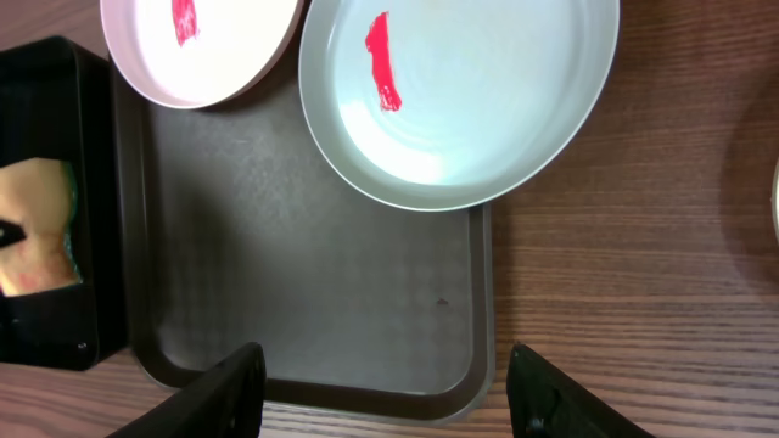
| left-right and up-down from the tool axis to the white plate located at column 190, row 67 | left 157 millimetres, up 50 millimetres |
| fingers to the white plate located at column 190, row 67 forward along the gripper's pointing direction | 260 millimetres |
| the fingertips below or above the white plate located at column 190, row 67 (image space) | below |
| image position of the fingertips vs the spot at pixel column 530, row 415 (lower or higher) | higher |
